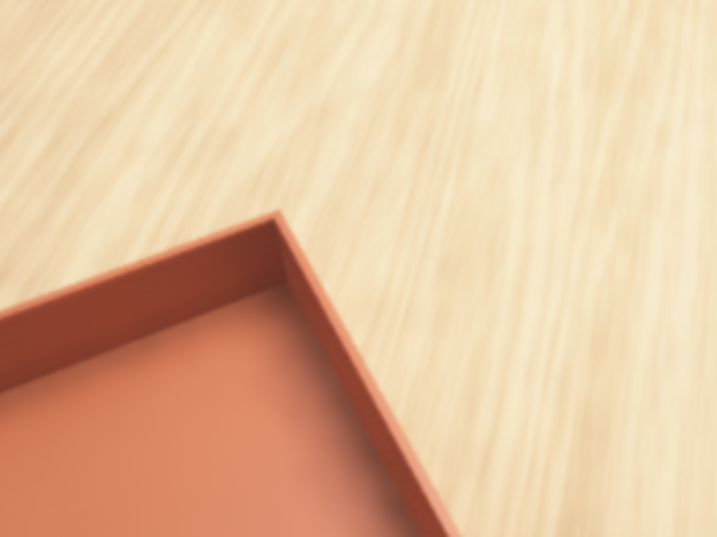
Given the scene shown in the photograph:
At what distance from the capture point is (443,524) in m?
0.31

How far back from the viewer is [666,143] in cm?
47.1

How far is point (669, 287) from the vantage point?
1.365 ft

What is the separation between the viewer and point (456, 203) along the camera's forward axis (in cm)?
45.6

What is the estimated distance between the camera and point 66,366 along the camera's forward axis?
41.1 centimetres

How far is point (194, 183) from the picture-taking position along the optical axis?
0.48m
